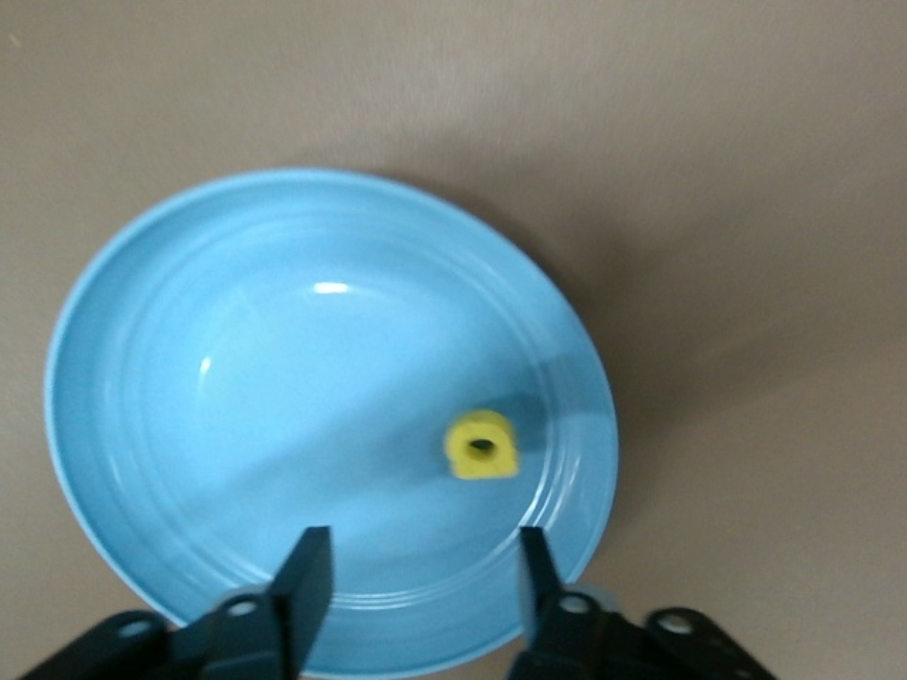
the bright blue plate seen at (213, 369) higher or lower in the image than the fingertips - Higher.
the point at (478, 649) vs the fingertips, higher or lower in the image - Lower.
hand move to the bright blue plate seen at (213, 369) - Left 8.0 cm, then up 5.0 cm, then forward 4.1 cm.
